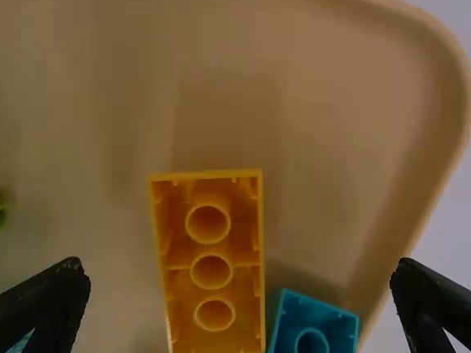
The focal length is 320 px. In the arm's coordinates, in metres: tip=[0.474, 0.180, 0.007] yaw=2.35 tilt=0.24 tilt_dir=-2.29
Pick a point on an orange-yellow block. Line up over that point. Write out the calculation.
Orange-yellow block: pixel (213, 241)
Spot straight below the gripper: (238, 270)
Gap right in the image ~ -0.007 m
Gap up in the image ~ 0.011 m
Image right, in the arm's axes = (cos(yaw), sin(yaw)) = (cos(2.35), sin(2.35)) = (-0.703, 0.711)
Image up, in the arm's axes = (-sin(yaw), cos(yaw)) = (-0.711, -0.703)
Move = gap right * image right + gap up * image up = -0.007 * (-0.703, 0.711) + 0.011 * (-0.711, -0.703) = (-0.003, -0.013) m
New position = tip + move = (0.474, 0.180) + (-0.003, -0.013) = (0.471, 0.167) m
Distance to move = sqrt((-0.003)**2 + (-0.013)**2) = 0.013 m
Lined up before moving (within 0.02 m)? 0.013 < 0.02, so yes
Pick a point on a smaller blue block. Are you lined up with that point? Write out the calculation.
Smaller blue block: pixel (319, 322)
Spot straight below the gripper: (238, 270)
Gap right in the image ~ 0.029 m
Gap up in the image ~ -0.030 m
Image right, in the arm's axes = (cos(yaw), sin(yaw)) = (cos(2.35), sin(2.35)) = (-0.703, 0.711)
Image up, in the arm's axes = (-sin(yaw), cos(yaw)) = (-0.711, -0.703)
Move = gap right * image right + gap up * image up = 0.029 * (-0.703, 0.711) + (-0.030) * (-0.711, -0.703) = (0.001, 0.042) m
New position = tip + move = (0.474, 0.180) + (0.001, 0.042) = (0.475, 0.222) m
Distance to move = sqrt(0.001**2 + 0.042**2) = 0.042 m
Lined up (within 0.02 m)? 0.042 >= 0.02, so no
